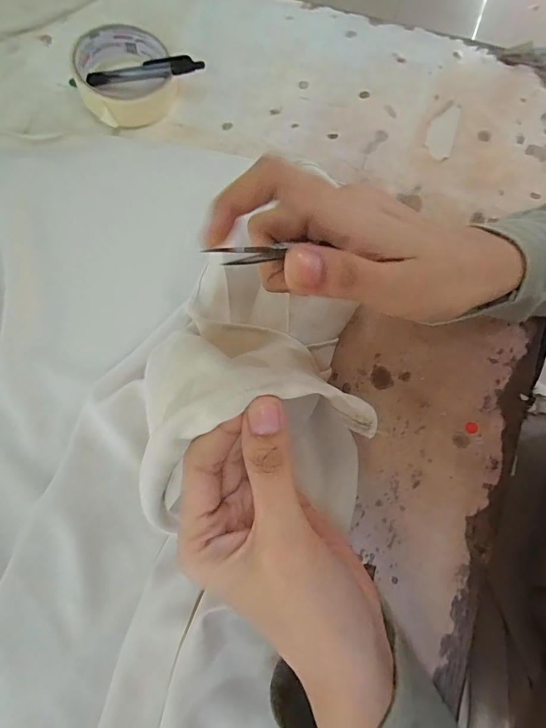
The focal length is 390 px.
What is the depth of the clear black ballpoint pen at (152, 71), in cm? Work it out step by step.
Edge pixels: (85, 82), (203, 62)
Real size across the line of sight ≈ 10.4 cm
Apparent size = √((203 - 85)² + (82 - 62)²) = 120 px
Distance = focal length × real size / apparent size = 390 × 10.4 / 120 = 33.8 cm
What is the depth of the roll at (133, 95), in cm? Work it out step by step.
Edge pixels: (73, 80), (176, 80)
Real size across the line of sight ≈ 9.1 cm
Apparent size = 176 - 73 = 103 px
Distance = focal length × real size / apparent size = 390 × 9.1 / 103 = 34.5 cm
